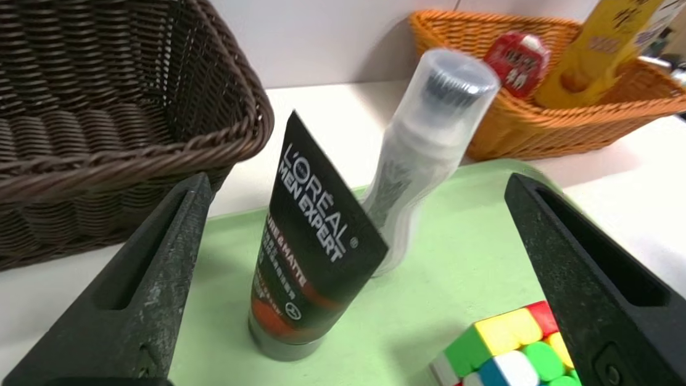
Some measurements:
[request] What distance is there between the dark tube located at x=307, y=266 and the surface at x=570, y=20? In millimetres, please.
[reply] 537 mm.
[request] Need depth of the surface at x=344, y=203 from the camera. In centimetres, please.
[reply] 15.3 cm.
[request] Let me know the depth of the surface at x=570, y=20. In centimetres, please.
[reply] 52.7 cm.
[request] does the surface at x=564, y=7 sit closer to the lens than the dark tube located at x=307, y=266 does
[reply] No.
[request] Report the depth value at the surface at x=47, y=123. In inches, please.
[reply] 11.2 in.
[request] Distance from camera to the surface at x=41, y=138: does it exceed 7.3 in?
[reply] Yes.
